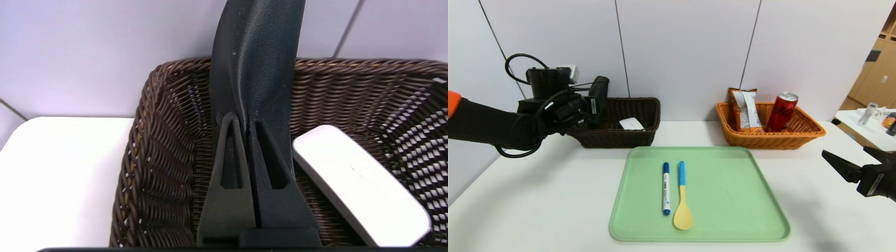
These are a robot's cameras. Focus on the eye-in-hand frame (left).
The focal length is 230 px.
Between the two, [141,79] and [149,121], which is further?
[141,79]

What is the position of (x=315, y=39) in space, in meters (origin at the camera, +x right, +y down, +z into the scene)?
(0.085, -0.077, 0.204)

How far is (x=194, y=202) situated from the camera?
0.241 m

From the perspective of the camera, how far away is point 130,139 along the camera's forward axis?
0.173 m

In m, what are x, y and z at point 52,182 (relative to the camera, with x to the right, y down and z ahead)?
(-0.204, 0.069, 0.269)

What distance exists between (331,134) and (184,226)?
7.07 inches

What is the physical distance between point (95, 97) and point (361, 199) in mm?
315

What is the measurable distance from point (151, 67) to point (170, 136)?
0.081 metres

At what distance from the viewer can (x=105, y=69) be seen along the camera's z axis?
24.4 cm

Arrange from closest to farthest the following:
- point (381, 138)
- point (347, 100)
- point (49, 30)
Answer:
point (49, 30) → point (347, 100) → point (381, 138)

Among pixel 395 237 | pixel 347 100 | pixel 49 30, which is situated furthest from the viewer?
pixel 347 100

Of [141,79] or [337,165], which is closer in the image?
[337,165]

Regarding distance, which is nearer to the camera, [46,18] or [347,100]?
[46,18]

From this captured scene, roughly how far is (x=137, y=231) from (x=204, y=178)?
0.373ft

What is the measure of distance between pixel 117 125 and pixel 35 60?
0.378 ft

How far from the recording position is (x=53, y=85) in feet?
0.883

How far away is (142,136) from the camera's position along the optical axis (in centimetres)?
17.7

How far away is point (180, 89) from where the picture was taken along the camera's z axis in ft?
0.751

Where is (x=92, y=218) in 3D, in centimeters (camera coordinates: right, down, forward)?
(-14.2, 10.2, 24.4)

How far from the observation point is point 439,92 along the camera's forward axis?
0.705 feet

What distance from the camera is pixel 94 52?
8.88 inches

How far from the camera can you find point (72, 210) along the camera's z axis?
249 millimetres

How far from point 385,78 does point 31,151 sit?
1.395ft
